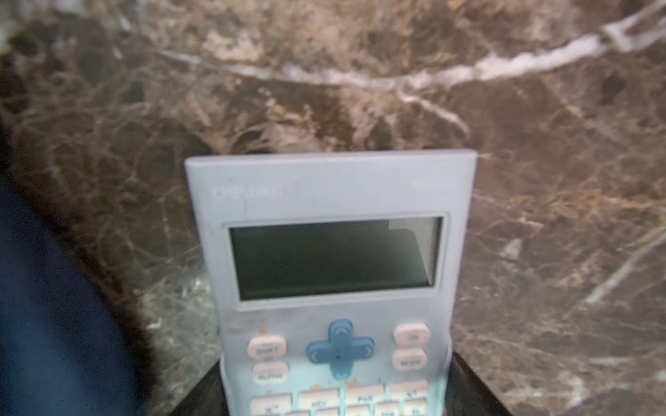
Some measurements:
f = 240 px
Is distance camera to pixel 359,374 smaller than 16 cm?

Yep

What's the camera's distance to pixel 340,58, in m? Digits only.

0.071

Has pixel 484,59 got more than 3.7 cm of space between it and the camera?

Yep

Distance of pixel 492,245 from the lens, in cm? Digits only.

9.2

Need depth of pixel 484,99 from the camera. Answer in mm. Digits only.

76

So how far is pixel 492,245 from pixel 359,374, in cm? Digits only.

6.5

